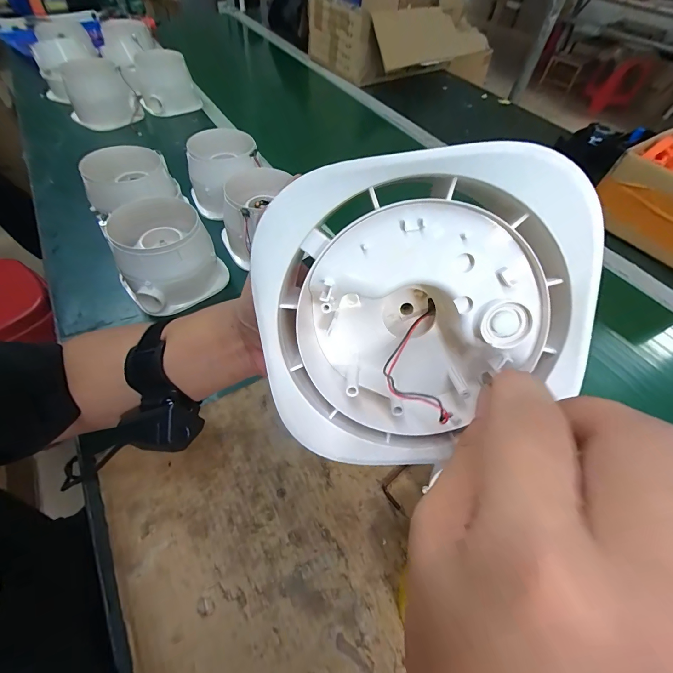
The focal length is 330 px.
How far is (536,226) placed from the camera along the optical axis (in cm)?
13.1

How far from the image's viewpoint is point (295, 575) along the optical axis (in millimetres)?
298

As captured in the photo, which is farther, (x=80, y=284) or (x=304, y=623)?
(x=80, y=284)

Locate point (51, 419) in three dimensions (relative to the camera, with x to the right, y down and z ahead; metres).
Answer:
(-0.244, 0.071, 0.280)

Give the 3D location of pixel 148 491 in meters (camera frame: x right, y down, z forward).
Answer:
(-0.185, 0.153, 0.324)

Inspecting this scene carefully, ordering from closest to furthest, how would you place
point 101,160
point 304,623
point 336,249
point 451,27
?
1. point 336,249
2. point 304,623
3. point 101,160
4. point 451,27

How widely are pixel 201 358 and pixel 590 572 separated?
244 millimetres

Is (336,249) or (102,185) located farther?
(102,185)

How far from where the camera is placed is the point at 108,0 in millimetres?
1596

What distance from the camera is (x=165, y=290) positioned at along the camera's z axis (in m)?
0.44

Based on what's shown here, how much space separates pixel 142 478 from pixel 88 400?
0.10 m

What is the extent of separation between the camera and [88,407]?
0.946ft

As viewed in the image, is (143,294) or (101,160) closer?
(143,294)

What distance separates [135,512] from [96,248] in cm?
48.1

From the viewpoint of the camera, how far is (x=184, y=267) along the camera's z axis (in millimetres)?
430

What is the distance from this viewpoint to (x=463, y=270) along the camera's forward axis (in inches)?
5.44

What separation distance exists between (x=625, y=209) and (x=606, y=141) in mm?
379

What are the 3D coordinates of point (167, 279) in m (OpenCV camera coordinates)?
(-0.221, -0.075, 0.429)

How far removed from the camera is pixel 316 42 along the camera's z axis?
1.05 meters

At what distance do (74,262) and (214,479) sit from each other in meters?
0.49

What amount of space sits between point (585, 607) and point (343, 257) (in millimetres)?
126

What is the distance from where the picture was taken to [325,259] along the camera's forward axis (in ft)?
0.46

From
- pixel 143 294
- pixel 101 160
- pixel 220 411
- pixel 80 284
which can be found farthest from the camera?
pixel 80 284
